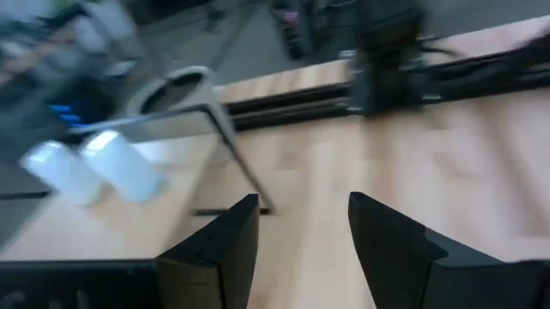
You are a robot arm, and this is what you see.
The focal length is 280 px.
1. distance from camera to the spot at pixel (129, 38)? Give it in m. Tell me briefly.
The distance from the camera to the spot at pixel (129, 38) is 3.27 meters.
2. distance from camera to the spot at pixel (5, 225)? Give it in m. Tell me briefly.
The distance from the camera to the spot at pixel (5, 225) is 2.09 meters.
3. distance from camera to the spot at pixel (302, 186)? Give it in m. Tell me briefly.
The distance from the camera to the spot at pixel (302, 186) is 0.39 meters.
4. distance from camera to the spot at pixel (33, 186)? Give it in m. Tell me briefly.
The distance from the camera to the spot at pixel (33, 186) is 2.32 meters.
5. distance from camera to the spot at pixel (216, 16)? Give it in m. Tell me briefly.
The distance from the camera to the spot at pixel (216, 16) is 3.60 meters.
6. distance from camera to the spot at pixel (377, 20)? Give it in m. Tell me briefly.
The distance from the camera to the spot at pixel (377, 20) is 0.34 meters.
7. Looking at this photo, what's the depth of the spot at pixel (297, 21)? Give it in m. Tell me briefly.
From the viewpoint of this photo, the spot at pixel (297, 21) is 2.03 meters away.
